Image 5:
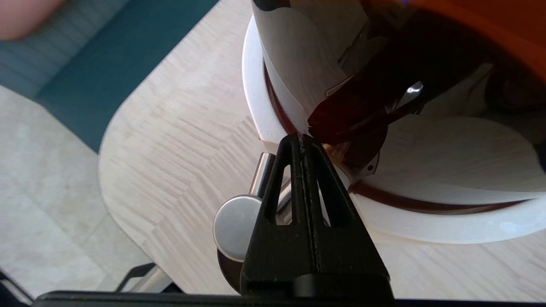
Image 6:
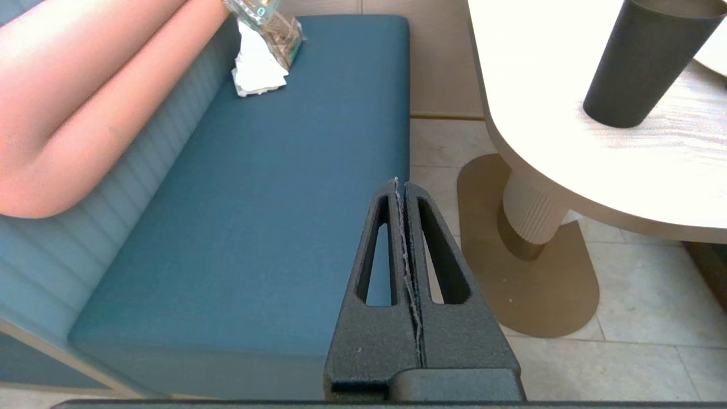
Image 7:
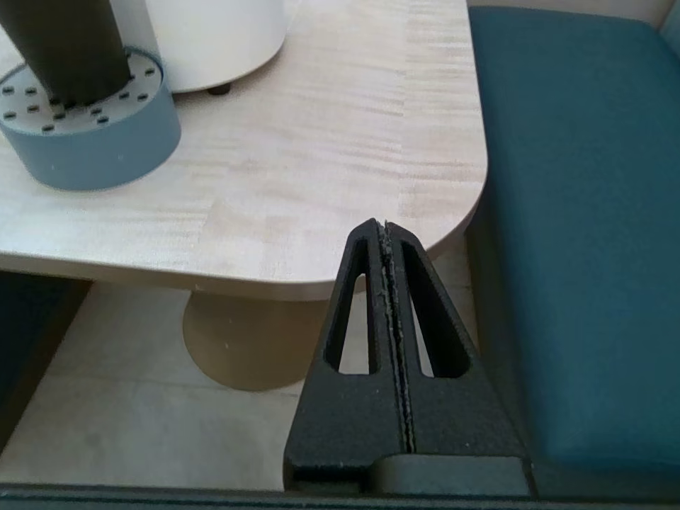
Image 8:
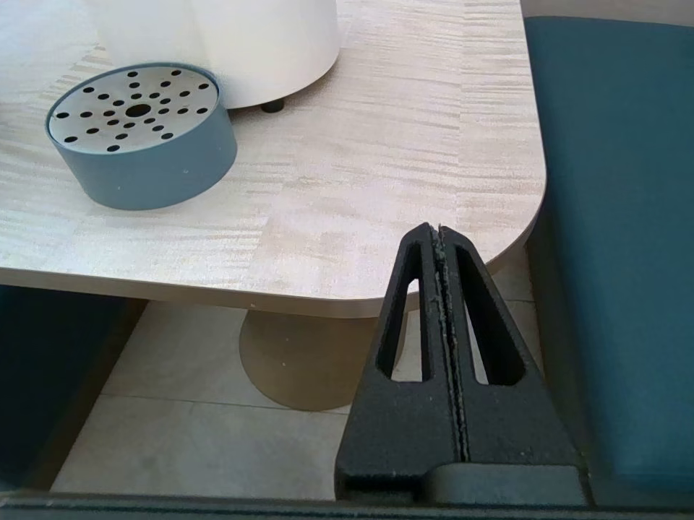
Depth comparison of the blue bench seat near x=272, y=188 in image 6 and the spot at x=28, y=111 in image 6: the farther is the blue bench seat near x=272, y=188 in image 6.
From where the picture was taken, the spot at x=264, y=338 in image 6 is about 56.4 centimetres away.
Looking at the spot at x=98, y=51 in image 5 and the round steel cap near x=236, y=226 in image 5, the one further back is the spot at x=98, y=51 in image 5.
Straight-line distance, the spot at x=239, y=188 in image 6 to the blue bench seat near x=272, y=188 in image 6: 7.0 centimetres.
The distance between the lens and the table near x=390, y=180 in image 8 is 34.7 centimetres.
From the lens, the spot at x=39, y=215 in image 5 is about 127.4 centimetres away.
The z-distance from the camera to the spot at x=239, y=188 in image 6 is 76.7 centimetres.
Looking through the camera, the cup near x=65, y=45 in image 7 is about 29.3 centimetres away.
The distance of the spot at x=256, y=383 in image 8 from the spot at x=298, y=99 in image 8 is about 76.1 centimetres.
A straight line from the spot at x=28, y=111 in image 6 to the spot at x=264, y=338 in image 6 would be 43.8 centimetres long.
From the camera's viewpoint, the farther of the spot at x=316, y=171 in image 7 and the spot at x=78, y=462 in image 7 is the spot at x=78, y=462 in image 7.
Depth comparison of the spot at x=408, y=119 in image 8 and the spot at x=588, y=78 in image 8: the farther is the spot at x=588, y=78 in image 8.
